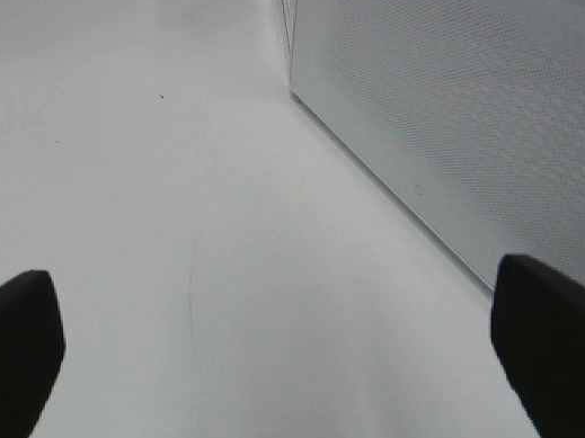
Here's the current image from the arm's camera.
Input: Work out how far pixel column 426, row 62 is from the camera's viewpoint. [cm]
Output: 36.2 centimetres
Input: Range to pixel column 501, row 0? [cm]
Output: 29.7 centimetres
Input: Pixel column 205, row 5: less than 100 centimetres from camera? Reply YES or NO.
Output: YES
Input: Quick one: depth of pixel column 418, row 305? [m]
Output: 0.413 metres
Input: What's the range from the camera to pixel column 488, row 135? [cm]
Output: 34.5 centimetres
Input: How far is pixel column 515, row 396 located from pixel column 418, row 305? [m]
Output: 0.084 metres
